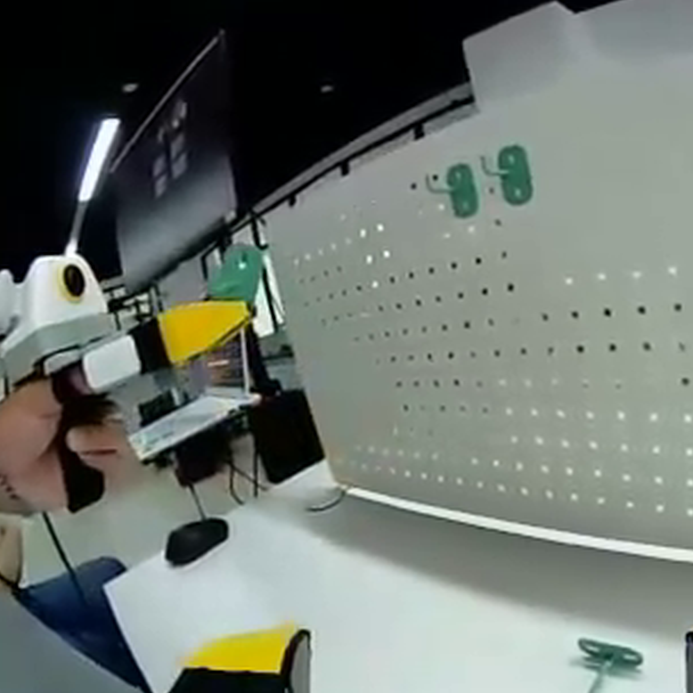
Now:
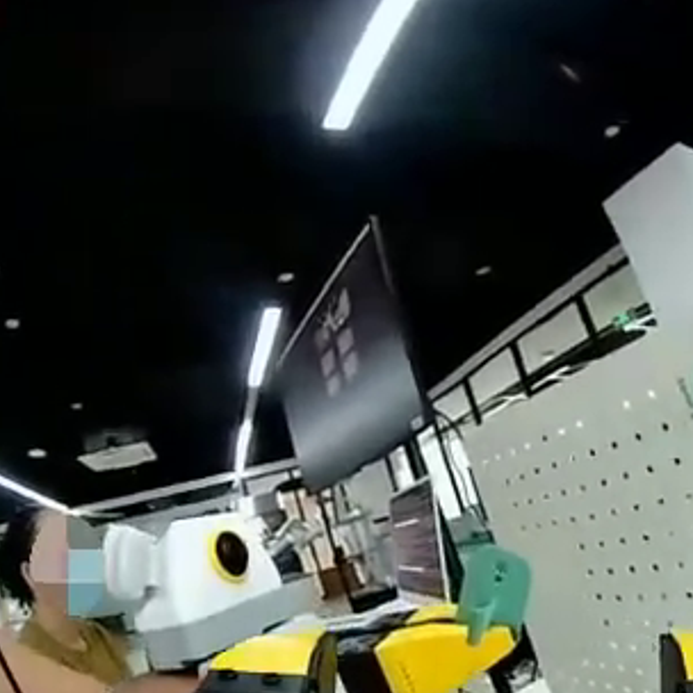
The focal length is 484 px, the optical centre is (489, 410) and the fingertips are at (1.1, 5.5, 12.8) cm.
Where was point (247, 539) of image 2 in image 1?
[84, 270]
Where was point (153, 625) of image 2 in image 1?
[14, 342]
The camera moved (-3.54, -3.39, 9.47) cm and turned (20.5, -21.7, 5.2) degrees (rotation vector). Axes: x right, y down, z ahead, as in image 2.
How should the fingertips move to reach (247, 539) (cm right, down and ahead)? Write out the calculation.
Same point in image 1: (84, 270)
Lens distortion: too large to triangulate
Depth by eye ≈ 21.3 cm
Right of the camera ≈ -12.1 cm
Down from the camera ≈ 6.4 cm
Offset = (right, down, depth) - fingertips = (-12.1, 6.4, 21.3) - (1.1, 5.5, 12.8) = (-13.2, 0.9, 8.5) cm
Between the fingers? no
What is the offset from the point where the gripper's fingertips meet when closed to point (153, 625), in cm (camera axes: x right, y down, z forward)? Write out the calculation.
Same point in image 1: (14, 342)
Lens distortion: too large to triangulate
Depth by eye ≈ 16.6 cm
Right of the camera ≈ -15.4 cm
Down from the camera ≈ 9.9 cm
Offset = (right, down, depth) - fingertips = (-15.4, 9.9, 16.6) - (1.1, 5.5, 12.8) = (-16.5, 4.4, 3.8) cm
Between the fingers? no
